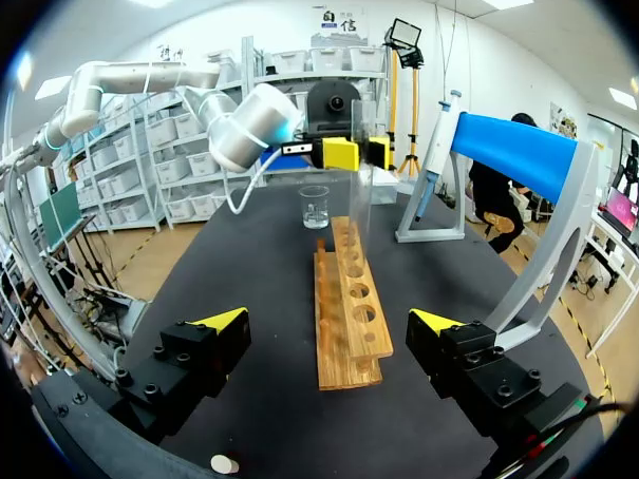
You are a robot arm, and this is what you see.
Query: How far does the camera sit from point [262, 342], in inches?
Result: 10.4 in
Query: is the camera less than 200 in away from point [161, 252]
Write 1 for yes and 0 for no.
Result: 1
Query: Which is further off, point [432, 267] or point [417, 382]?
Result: Point [432, 267]
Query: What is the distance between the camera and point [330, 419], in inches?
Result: 6.8 in
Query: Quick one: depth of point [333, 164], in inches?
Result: 6.9 in
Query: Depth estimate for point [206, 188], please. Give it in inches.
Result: 84.7 in
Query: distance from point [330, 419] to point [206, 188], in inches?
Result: 96.2 in
